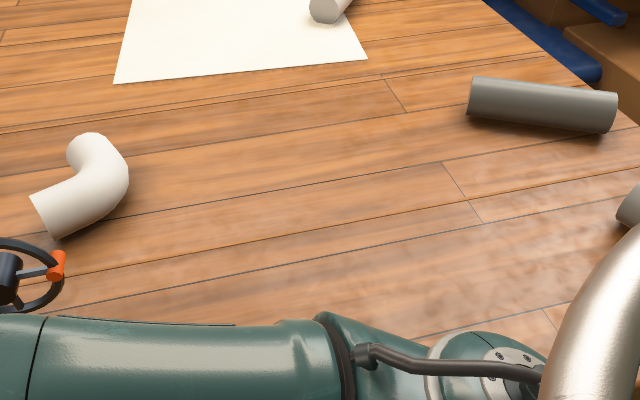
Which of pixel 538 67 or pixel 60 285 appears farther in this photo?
pixel 538 67

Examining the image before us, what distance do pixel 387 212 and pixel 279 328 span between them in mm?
514

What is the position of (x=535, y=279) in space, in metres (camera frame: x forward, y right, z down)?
(0.609, 0.261, 0.096)

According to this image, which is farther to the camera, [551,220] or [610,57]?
[610,57]

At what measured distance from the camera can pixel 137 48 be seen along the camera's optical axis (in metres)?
1.060

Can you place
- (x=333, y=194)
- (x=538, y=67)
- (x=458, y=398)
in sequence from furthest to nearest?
(x=538, y=67)
(x=333, y=194)
(x=458, y=398)

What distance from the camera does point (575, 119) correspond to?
0.794 m

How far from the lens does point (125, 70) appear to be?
991 millimetres

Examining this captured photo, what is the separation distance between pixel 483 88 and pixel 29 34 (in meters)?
0.986

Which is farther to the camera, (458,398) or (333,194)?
(333,194)

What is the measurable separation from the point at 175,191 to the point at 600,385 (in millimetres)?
688

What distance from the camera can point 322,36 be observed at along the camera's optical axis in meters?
1.090

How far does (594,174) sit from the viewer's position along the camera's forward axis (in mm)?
746

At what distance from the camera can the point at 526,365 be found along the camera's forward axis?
204 mm

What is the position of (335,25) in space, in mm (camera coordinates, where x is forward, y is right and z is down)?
(1130, 35, -393)

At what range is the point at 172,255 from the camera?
2.103ft

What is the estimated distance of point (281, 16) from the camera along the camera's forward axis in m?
1.169

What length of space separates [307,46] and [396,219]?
526mm

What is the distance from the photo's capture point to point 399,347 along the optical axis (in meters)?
0.205

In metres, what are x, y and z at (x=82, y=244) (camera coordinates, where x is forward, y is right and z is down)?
(0.660, -0.312, 0.058)

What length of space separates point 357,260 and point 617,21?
133.4cm

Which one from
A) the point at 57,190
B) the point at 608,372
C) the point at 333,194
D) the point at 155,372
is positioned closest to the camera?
the point at 608,372

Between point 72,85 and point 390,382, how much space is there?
37.91 inches
